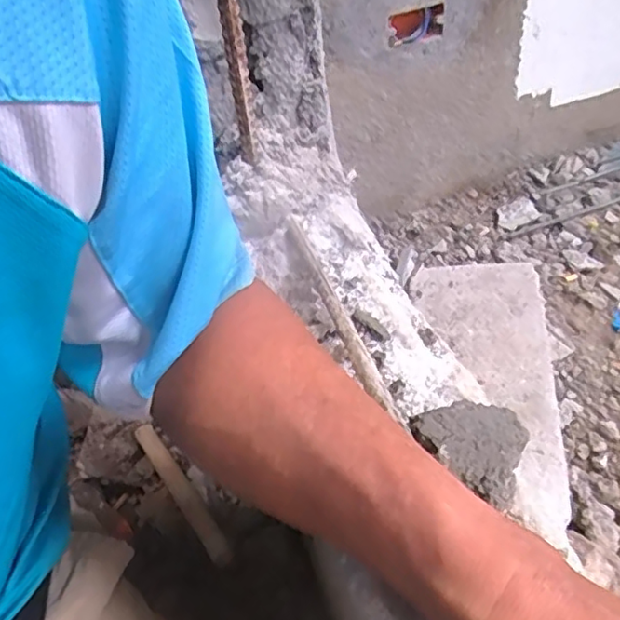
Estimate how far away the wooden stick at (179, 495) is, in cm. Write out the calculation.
Opposite edges: (141, 425), (228, 564)
Physical size ≈ 19.1 cm
Size in pixels = √((228 - 141)² + (564 - 425)²) = 164 px
Focal length ≈ 600 px
Depth = focal length × physical size / size in pixels = 600 × 19.1 / 164 = 69.9 cm
